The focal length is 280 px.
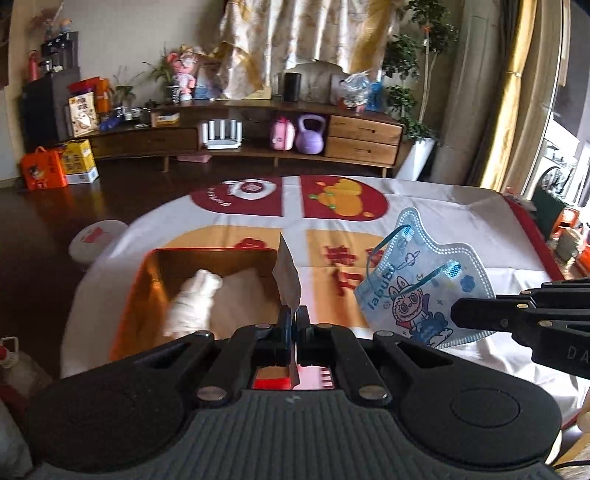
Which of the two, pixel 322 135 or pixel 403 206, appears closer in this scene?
pixel 403 206

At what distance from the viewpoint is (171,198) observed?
4.967 ft

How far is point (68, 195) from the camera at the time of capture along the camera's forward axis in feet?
4.81

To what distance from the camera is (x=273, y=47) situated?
58.56 inches

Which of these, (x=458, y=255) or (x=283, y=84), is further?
(x=283, y=84)

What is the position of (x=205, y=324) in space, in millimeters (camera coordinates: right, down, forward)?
(-93, 83, 276)

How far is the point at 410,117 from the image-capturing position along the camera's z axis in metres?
1.71

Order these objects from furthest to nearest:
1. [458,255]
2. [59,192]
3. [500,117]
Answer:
1. [59,192]
2. [500,117]
3. [458,255]

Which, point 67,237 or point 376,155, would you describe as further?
point 376,155

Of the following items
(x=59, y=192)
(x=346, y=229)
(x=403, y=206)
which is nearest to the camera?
(x=346, y=229)

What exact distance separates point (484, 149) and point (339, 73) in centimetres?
116.8

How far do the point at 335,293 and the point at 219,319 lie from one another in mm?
169

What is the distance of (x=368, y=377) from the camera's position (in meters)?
0.07

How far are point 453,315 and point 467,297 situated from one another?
0.57 inches

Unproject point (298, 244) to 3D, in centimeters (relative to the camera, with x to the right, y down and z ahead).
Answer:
(1.0, -0.2, 47.4)

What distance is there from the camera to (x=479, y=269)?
138mm

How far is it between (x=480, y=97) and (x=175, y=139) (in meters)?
2.12

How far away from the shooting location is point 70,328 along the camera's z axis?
28.1cm

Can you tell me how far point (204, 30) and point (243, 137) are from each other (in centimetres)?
89.0

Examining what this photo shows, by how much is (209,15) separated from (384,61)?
4.113 ft

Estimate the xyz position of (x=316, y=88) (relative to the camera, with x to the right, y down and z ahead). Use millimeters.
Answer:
(177, -1159, 1794)

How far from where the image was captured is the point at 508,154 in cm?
141.8

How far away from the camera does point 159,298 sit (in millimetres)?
350
